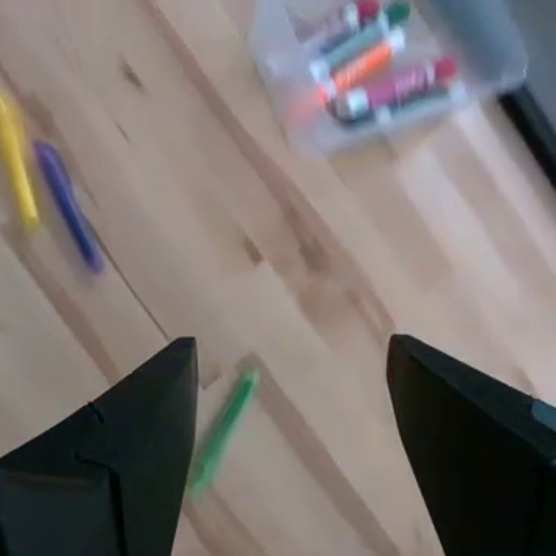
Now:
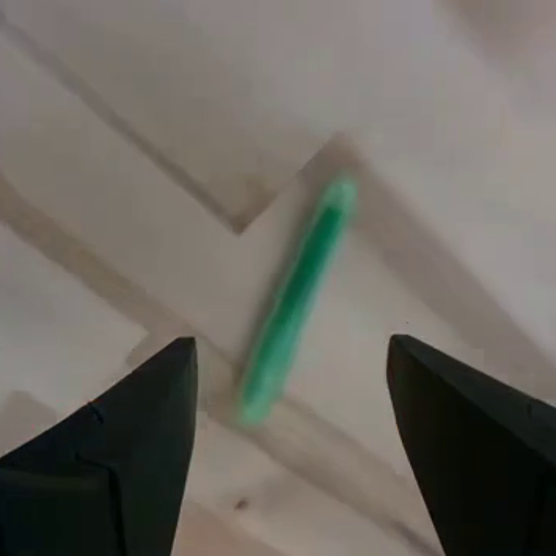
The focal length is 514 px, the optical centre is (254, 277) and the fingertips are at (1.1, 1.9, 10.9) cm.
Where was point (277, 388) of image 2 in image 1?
[211, 476]
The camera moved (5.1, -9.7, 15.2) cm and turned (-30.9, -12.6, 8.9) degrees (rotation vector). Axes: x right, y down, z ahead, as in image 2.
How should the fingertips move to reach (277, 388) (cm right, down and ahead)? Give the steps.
Match in image 1: (211, 476)
Lens distortion: small
With the camera's turn undone = (211, 476) rotated by (30.9, 12.6, -8.9) degrees = (335, 184)
Shift in y = 184 − 388 = -204 px
Pixels from centre = 184 − 277 = -93 px
Depth = (focal length × move down − pixels from centre × move ahead) ÷ shift = (514 × (-9.7) − (-93) × 15.2) ÷ (-204) = (-4985.8 − (-1413.6)) ÷ (-204) = -3572.2 ÷ (-204) = 17.5 cm
Right of the camera = (x − centre x) × depth ÷ focal length = (277 − 254) × 17.5 ÷ 514 = 0.8 cm
Down from the camera = (y − centre y) × depth ÷ focal length = (388 − 277) × 17.5 ÷ 514 = 3.8 cm
Offset = (right, down, depth) − fingertips = (0.8, 3.8, 17.5) − (1.1, 1.9, 10.9) = (-0.3, 1.9, 6.6) cm
Is that point where the fingertips would close? no
